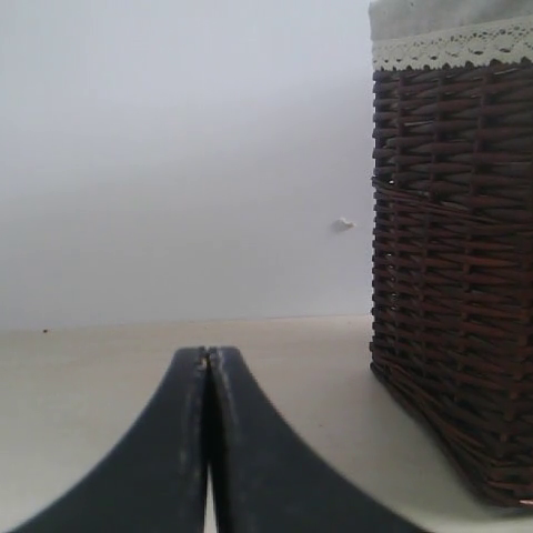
The gap from the gripper tips to the wicker basket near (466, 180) is around 312 mm.
In the wrist camera view, aligning the jaws with the white cloth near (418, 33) takes a move of 155 mm right and 73 mm up.
The along-axis distance from the fingertips to the white cloth works out to 326 mm.
